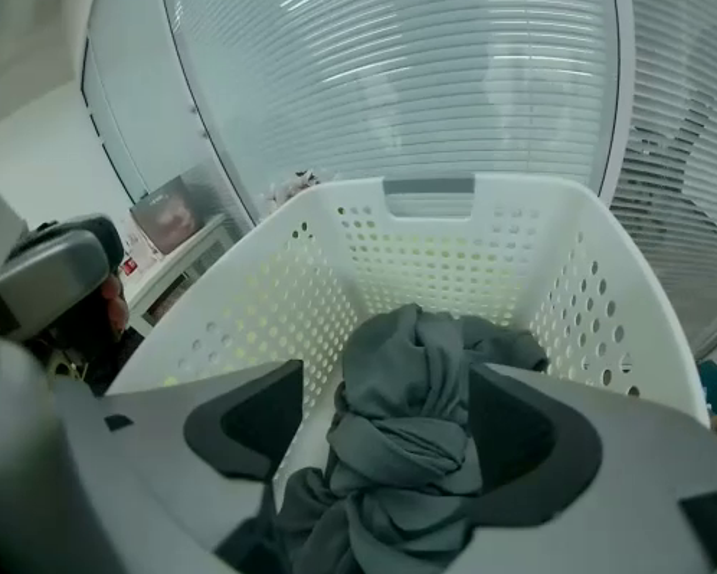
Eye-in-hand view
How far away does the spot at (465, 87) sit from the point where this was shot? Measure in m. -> I'd say 0.262 m.
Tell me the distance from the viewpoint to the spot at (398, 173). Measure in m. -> Approximately 0.456 m.
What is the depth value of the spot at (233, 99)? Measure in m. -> Estimated at 0.451 m.
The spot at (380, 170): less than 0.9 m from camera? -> yes
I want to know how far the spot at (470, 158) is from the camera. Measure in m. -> It's 0.362 m away.
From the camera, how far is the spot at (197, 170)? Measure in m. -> Depth: 0.729 m.
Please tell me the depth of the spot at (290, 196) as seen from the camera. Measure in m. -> About 0.372 m from the camera.
